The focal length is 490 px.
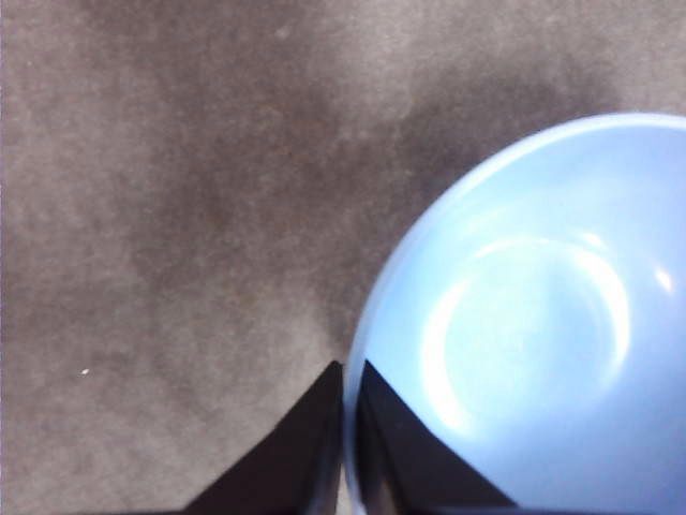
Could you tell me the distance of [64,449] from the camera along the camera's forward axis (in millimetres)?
148

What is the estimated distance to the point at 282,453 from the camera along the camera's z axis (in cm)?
8.0

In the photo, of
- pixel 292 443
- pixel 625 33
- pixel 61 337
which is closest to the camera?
pixel 292 443

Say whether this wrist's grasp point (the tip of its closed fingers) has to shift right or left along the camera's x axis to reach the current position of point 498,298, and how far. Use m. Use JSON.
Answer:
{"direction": "right", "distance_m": 0.047}

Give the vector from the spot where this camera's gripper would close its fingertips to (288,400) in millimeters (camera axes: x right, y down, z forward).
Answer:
(-21, 17, 36)

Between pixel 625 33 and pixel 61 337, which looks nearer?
pixel 61 337

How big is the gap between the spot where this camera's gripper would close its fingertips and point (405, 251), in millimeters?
38

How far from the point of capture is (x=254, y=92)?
0.15 m

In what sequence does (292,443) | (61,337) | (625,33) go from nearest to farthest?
1. (292,443)
2. (61,337)
3. (625,33)

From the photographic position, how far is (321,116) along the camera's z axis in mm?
158

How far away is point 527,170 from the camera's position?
4.95 inches

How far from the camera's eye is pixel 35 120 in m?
0.14

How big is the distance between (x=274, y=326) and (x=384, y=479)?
0.09m

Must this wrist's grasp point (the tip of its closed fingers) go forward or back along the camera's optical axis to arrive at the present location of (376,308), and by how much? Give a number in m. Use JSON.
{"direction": "back", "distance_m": 0.018}

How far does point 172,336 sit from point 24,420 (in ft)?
0.16

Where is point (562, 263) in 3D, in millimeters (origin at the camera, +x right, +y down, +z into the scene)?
(68, 2, 158)

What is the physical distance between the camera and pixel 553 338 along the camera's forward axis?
16.2cm

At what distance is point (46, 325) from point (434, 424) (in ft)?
0.40

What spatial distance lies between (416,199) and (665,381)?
0.327 feet

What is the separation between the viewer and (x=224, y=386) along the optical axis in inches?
6.12

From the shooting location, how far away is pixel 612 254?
0.15m

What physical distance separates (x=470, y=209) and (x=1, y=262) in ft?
0.45

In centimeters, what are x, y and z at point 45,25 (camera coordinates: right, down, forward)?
(-9.1, -6.9, 14.4)

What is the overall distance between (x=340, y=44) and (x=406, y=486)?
13.5cm

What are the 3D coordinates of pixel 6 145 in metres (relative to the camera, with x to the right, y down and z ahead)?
(-0.101, -0.033, 0.144)

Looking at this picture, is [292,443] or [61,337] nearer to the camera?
[292,443]
